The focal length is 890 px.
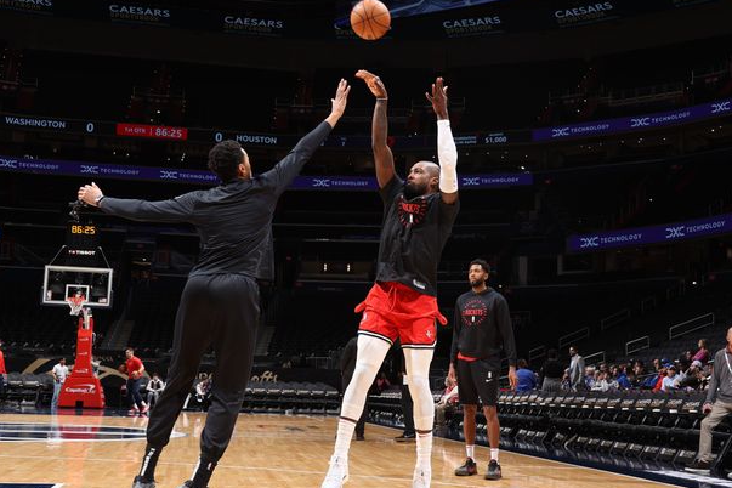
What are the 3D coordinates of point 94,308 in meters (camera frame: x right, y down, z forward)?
(-11.39, 2.72, 37.60)

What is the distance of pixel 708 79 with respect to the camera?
34406 mm

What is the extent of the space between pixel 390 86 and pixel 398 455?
31796mm

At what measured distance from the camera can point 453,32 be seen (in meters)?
36.9

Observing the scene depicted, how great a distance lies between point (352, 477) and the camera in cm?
812

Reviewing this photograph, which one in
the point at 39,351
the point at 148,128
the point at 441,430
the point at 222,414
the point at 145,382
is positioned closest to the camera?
the point at 222,414

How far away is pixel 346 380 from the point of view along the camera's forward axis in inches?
574

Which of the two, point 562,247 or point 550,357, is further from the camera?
point 562,247

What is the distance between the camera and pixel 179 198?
16.8 feet

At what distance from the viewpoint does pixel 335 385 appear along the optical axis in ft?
101

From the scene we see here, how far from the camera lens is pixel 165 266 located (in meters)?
38.6

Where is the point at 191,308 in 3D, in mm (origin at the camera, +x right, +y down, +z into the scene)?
(-949, 353, 4863)

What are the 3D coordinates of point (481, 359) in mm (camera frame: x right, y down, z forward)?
(1122, 1127, 8654)

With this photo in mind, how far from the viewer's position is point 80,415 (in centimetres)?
1932

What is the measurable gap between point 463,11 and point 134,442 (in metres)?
28.8

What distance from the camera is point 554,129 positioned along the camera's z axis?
119 feet

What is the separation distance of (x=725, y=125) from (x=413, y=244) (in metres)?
33.5

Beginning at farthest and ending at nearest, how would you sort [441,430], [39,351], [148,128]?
[148,128], [39,351], [441,430]

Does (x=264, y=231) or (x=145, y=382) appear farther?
(x=145, y=382)

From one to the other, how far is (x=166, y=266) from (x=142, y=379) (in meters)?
14.5

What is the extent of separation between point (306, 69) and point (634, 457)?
32.5 meters

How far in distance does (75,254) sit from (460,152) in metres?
18.8

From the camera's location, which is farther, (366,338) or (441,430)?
(441,430)
